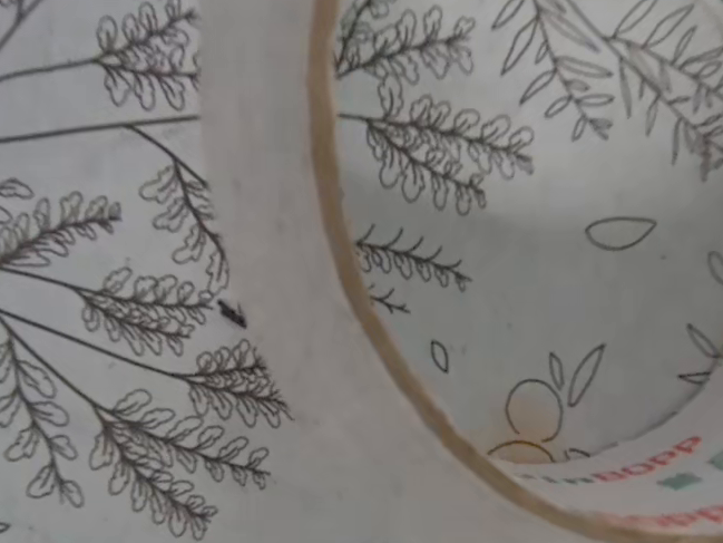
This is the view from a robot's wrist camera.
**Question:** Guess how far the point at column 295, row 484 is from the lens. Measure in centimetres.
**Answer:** 10.9 cm

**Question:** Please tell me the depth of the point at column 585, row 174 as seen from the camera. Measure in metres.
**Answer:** 0.119 m

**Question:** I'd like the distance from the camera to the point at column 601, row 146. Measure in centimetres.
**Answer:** 12.0 cm

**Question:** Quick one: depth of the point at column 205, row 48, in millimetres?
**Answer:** 67 mm

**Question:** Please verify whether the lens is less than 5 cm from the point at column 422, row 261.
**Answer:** nope

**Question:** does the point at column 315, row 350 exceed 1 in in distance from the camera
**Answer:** yep

